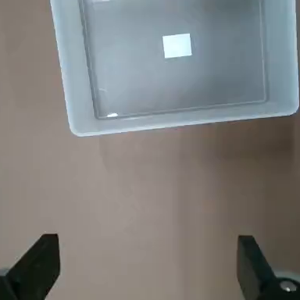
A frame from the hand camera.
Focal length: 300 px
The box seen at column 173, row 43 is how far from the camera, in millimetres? 503 mm from the camera.
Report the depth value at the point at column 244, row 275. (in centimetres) Roughly 12.6 cm.
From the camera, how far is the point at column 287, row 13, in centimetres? Its depth is about 39.8 cm.
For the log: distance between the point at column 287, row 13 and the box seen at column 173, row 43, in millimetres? Roughly 183 mm.
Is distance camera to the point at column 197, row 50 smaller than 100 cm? yep
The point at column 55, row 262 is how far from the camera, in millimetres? Estimated at 144 mm.
